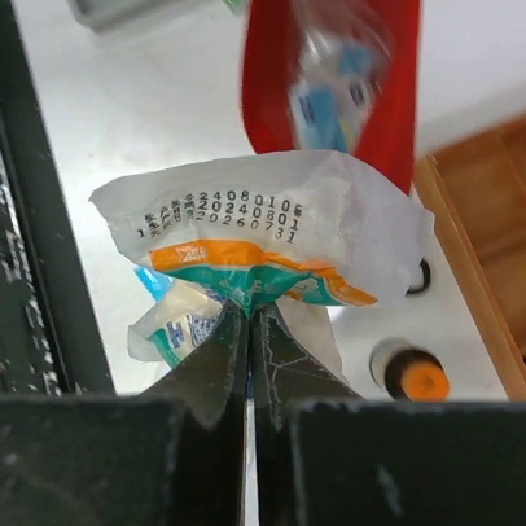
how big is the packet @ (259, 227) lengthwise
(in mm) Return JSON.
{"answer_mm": 84}
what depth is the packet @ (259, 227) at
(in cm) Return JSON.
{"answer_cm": 12.1}
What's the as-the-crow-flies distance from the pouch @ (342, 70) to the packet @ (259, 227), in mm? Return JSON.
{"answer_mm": 170}
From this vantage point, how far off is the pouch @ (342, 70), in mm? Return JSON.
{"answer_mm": 262}
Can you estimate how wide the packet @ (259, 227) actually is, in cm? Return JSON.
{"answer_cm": 3.6}
